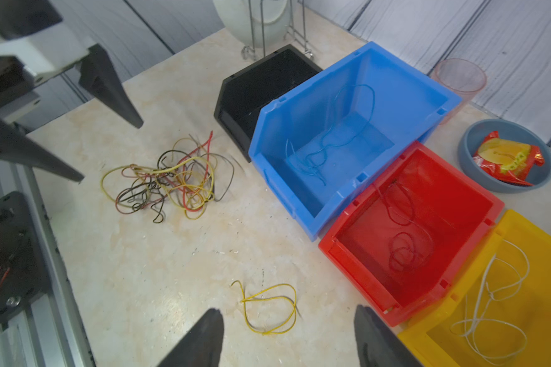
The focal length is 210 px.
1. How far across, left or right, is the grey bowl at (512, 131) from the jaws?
33.8 centimetres right
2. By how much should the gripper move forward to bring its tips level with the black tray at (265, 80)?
36.2 centimetres
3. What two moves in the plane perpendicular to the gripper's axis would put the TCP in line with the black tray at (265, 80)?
4.7 centimetres left, 8.5 centimetres up
